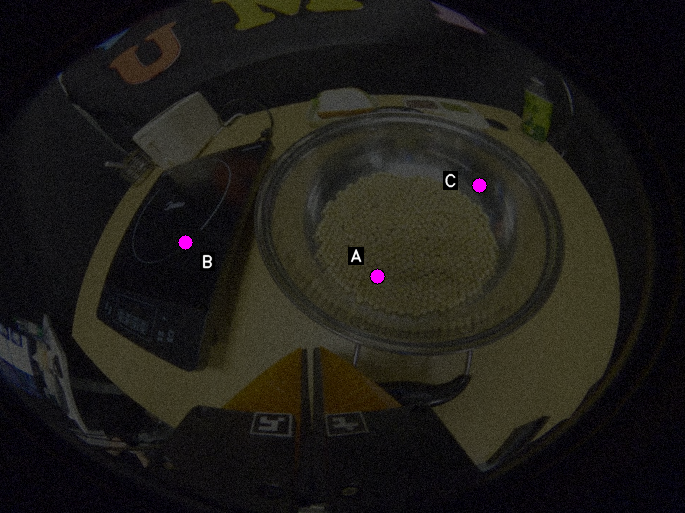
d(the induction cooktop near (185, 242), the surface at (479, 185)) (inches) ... 14.5
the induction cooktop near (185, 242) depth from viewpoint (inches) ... 9.1
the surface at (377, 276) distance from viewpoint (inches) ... 8.8
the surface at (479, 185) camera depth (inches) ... 9.2
